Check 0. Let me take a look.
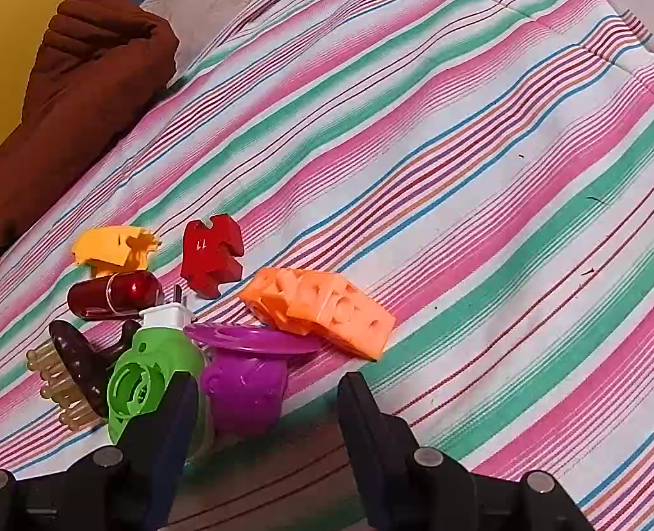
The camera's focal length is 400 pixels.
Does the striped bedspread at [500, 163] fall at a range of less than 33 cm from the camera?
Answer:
Yep.
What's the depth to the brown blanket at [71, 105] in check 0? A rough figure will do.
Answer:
Around 28 cm.
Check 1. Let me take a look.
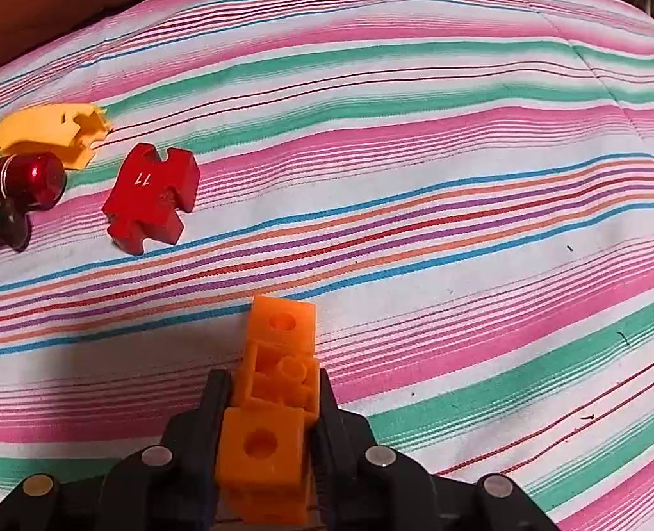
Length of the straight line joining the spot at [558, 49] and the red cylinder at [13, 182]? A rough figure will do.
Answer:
Around 33 cm.
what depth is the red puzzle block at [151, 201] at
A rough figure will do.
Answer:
Around 14 cm.
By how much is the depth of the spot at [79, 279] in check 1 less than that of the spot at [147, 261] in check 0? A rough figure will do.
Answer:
10 cm.
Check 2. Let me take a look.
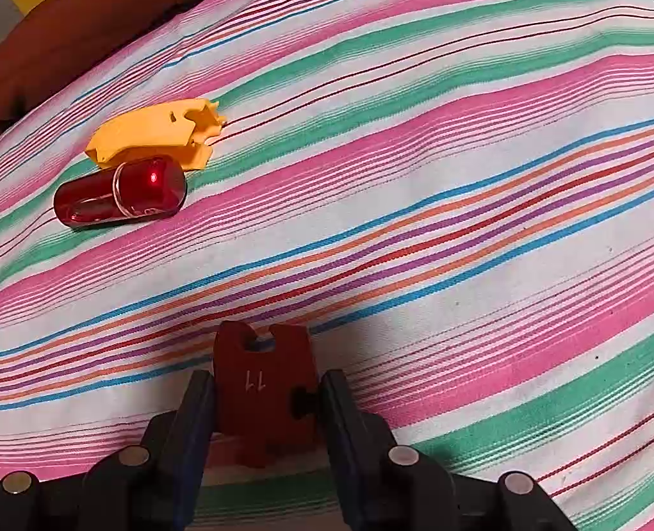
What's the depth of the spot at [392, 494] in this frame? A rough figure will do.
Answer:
Around 7 cm.
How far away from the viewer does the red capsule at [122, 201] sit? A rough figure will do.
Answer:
Around 15 cm.
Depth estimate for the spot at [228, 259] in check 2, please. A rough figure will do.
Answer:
Around 15 cm.
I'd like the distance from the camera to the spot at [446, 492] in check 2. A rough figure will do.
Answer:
Around 7 cm.
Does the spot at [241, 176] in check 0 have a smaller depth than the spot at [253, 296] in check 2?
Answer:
Nope.
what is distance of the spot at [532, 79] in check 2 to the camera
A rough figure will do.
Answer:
Around 15 cm.
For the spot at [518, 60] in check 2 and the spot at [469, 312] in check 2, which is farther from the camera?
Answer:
The spot at [518, 60] in check 2.
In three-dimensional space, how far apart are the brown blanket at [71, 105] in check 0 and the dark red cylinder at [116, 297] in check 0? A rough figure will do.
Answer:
Around 21 cm.
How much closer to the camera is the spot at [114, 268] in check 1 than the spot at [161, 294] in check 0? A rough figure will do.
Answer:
8 cm.
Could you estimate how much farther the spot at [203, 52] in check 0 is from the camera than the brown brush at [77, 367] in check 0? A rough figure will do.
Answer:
Around 18 cm.
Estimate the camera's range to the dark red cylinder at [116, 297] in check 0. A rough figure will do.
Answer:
Around 20 cm.
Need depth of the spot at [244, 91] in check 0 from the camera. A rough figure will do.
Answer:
Around 28 cm.
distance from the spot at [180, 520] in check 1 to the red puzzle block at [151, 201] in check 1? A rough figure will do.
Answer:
Around 11 cm.
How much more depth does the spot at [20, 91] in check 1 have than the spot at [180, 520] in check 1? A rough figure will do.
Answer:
Around 13 cm.
